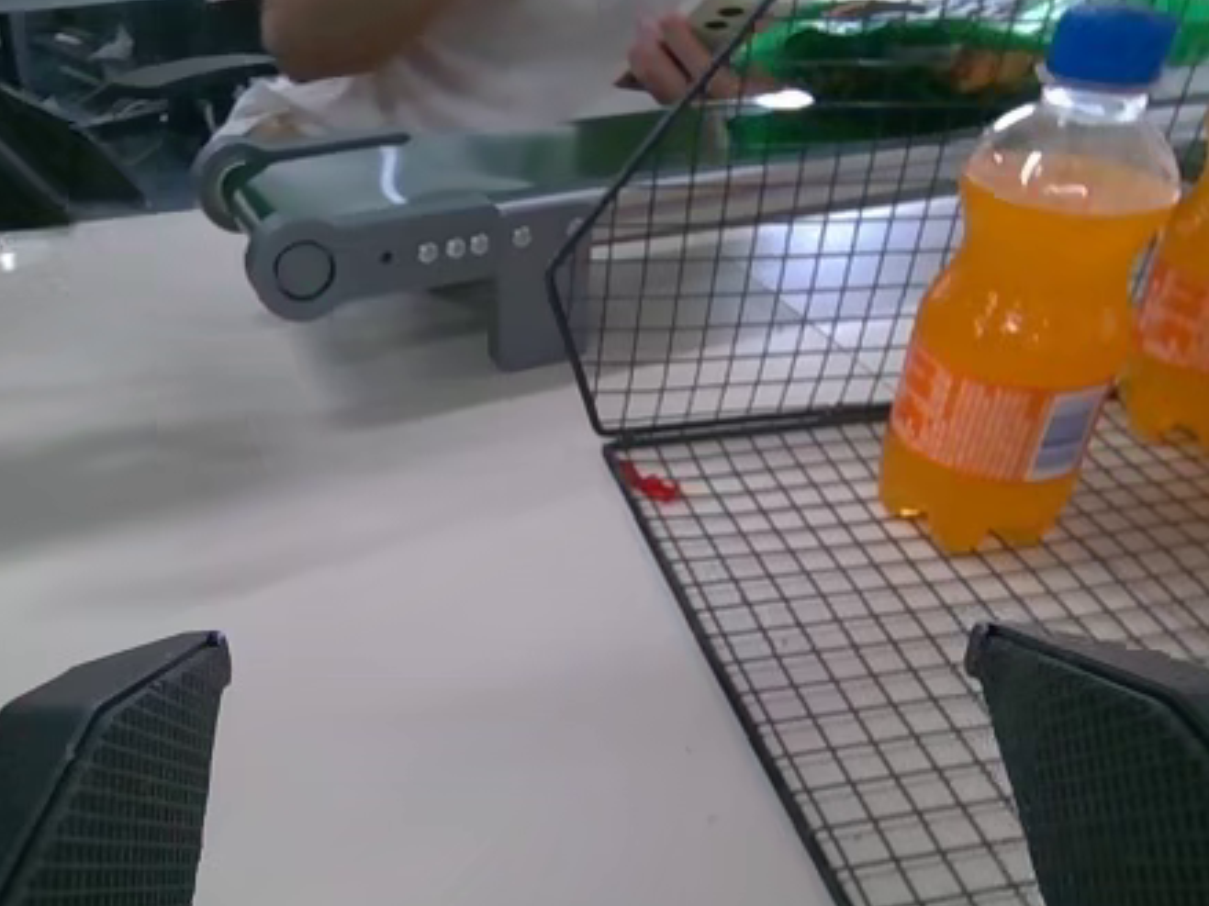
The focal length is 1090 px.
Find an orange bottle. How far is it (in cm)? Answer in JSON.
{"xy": [1003, 331], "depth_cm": 31.2}
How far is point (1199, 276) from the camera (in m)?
0.377
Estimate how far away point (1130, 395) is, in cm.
42.1
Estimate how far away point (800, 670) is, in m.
0.319
